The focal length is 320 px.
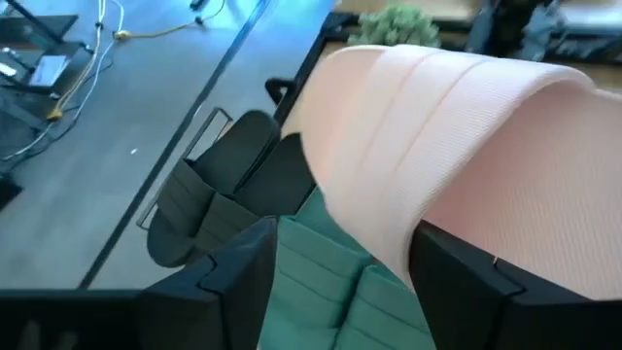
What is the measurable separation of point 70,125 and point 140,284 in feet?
5.240

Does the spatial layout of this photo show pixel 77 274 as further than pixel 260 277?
Yes

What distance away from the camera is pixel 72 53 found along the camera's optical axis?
264.7 centimetres

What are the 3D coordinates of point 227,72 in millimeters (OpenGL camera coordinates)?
(-597, 738, -2180)

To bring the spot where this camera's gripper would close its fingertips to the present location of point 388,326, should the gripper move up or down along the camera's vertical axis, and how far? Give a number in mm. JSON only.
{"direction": "down", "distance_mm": 103}

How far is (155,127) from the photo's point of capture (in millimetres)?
2119

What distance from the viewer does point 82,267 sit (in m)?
1.720

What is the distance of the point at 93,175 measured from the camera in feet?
6.682

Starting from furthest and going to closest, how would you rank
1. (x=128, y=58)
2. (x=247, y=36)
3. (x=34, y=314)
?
(x=128, y=58)
(x=247, y=36)
(x=34, y=314)

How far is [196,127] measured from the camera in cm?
200.3

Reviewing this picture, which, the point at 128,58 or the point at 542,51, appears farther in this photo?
the point at 128,58

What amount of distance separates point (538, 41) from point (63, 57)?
132.99 inches

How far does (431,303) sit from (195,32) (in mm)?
2895

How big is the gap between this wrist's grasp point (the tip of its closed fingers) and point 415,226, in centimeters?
2.5

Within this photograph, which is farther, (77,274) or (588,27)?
(77,274)

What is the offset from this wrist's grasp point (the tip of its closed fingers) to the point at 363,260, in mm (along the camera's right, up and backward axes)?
(36, -56, -180)

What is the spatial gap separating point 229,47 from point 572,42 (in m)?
2.180

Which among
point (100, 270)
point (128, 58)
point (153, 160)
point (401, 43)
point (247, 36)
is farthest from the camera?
point (128, 58)

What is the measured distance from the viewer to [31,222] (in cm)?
198.0

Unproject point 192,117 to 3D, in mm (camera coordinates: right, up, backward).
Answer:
(-796, 404, -2064)

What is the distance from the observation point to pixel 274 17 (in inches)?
91.13

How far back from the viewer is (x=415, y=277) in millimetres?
96

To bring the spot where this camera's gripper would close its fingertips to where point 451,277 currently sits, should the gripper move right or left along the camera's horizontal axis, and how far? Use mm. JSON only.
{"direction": "right", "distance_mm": 24}

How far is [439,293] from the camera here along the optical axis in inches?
3.24

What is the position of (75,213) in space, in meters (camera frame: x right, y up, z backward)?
(-1.472, -0.214, -1.922)

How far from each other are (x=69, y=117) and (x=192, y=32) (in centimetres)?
117.1

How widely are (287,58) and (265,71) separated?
163mm
